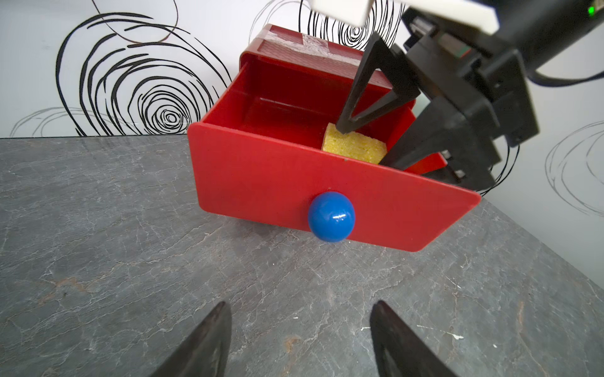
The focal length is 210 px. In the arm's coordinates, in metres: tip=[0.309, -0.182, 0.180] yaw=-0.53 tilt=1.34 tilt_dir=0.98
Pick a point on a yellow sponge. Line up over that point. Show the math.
Yellow sponge: at (355, 145)
Going straight down, the gripper lands: below the picture
Offset right in the picture: about 0.061 m
Offset up in the picture: about 0.162 m
Picture right, in the arm's axes = (cos(yaw), sin(yaw)) = (cos(-0.53), sin(-0.53)) = (0.863, -0.506)
Picture up, in the arm's axes = (-sin(yaw), cos(yaw)) = (0.506, 0.863)
Move = offset right * picture right + offset up * picture up = 0.061 * (0.863, -0.506) + 0.162 * (0.506, 0.863) = (0.135, 0.109) m
New position = tip + move = (0.309, -0.182) + (0.135, 0.109) = (0.444, -0.073) m
Distance to move = sqrt(0.135^2 + 0.109^2) = 0.174 m
Lined up before the move (within 0.02 m)? 0.174 >= 0.02, so no
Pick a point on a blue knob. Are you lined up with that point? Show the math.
Blue knob: at (332, 210)
Going straight down, the gripper lands: below the picture
Offset right in the picture: about 0.016 m
Offset up in the picture: about 0.050 m
Picture right, in the arm's axes = (cos(yaw), sin(yaw)) = (cos(-0.53), sin(-0.53)) = (0.863, -0.506)
Picture up, in the arm's axes = (-sin(yaw), cos(yaw)) = (0.506, 0.863)
Move = offset right * picture right + offset up * picture up = 0.016 * (0.863, -0.506) + 0.050 * (0.506, 0.863) = (0.039, 0.035) m
New position = tip + move = (0.309, -0.182) + (0.039, 0.035) = (0.348, -0.147) m
Distance to move = sqrt(0.039^2 + 0.035^2) = 0.052 m
Lined up (within 0.02 m)? 0.052 >= 0.02, so no
